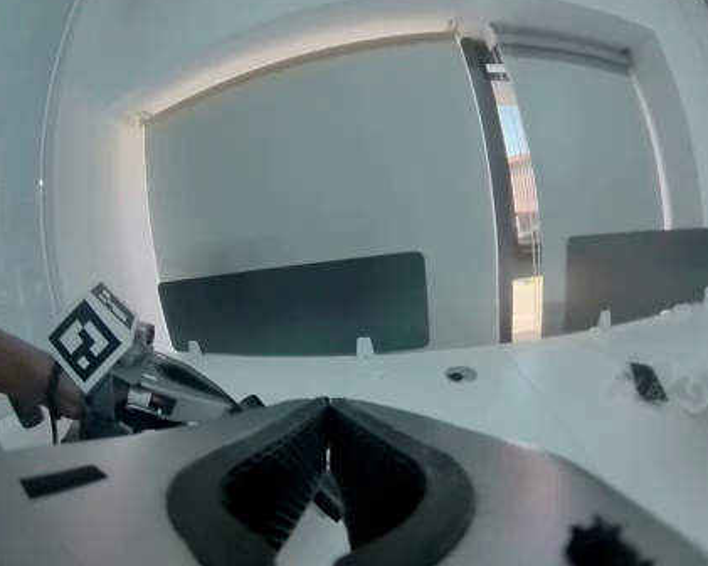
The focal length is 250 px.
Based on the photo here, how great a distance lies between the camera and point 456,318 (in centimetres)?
75.0

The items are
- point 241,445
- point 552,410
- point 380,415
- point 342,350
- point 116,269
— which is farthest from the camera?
point 116,269

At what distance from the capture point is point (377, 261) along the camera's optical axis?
0.569 m

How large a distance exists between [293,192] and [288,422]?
2.482 feet

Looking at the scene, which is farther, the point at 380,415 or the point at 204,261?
the point at 204,261

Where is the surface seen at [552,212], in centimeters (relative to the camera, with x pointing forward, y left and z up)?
(68.9, -63.7, 21.8)

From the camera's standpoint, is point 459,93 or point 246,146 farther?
point 246,146

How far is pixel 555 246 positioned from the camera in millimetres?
703

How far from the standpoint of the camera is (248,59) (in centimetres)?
64.5

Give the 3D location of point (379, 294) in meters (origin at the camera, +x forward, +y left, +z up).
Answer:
(0.583, -0.058, -0.027)

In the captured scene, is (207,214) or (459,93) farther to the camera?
(207,214)

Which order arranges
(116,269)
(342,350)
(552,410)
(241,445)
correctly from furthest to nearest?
(116,269), (342,350), (552,410), (241,445)

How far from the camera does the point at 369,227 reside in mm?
735

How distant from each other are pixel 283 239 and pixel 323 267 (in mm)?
258

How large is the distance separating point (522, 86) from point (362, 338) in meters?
0.953

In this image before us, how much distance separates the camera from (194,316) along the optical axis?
0.670 metres

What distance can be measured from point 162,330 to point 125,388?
93.4 cm

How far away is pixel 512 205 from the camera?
2.569 ft

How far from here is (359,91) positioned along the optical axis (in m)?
0.667

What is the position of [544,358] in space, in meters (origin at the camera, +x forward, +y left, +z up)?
(0.486, -0.420, -0.169)

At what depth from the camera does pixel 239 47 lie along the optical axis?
58.7cm

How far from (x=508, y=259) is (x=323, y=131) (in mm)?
729

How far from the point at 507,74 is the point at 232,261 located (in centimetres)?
113.3
